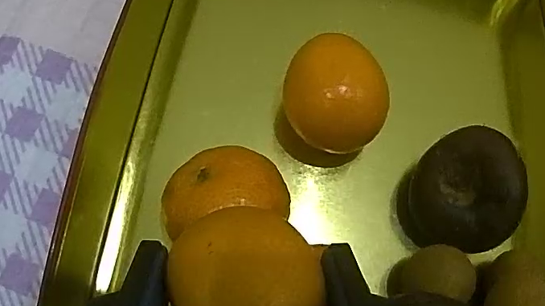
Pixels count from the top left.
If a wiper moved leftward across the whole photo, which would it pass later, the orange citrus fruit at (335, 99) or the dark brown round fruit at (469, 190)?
the orange citrus fruit

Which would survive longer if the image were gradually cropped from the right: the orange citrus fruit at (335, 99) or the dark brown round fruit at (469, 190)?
the orange citrus fruit

